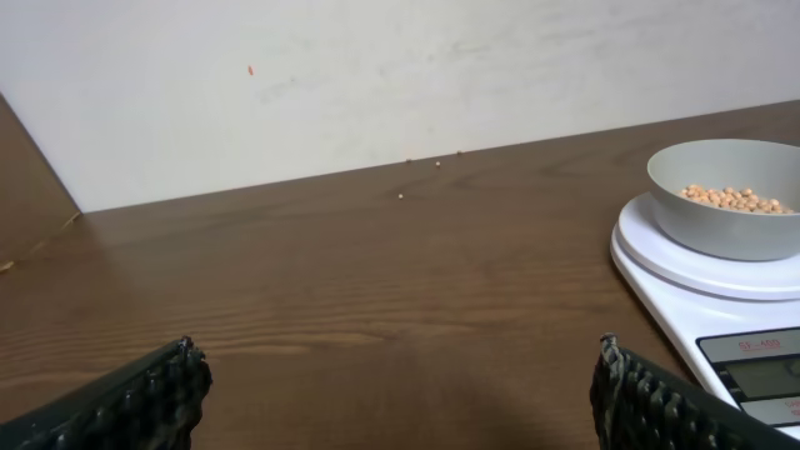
Prompt: Which way, and how far, should the hand shift sideways to be centered on the scale at pixel (720, 301)? In inches, please.
Response: right 8.3 inches

Prompt: In which direction and by how much should the end effector translate sideways to align with the bowl at pixel (718, 163)? In inches, please.
Response: right 10.3 inches

